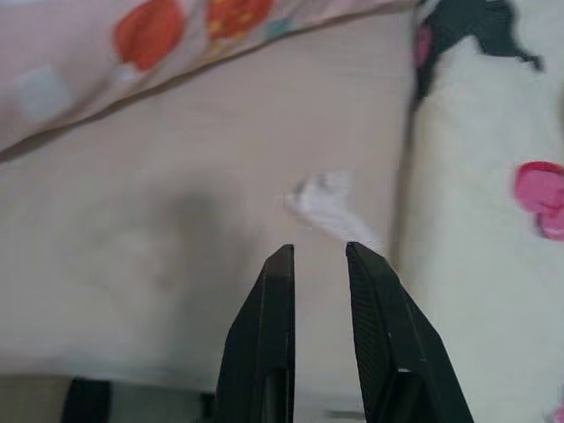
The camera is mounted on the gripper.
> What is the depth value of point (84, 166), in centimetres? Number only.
32.4
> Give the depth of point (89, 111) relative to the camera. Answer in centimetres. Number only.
30.9
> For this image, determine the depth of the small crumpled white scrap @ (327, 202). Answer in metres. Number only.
0.333
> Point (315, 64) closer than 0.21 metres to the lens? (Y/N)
N
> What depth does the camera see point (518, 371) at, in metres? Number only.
0.288
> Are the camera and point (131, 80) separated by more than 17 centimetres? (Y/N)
Y
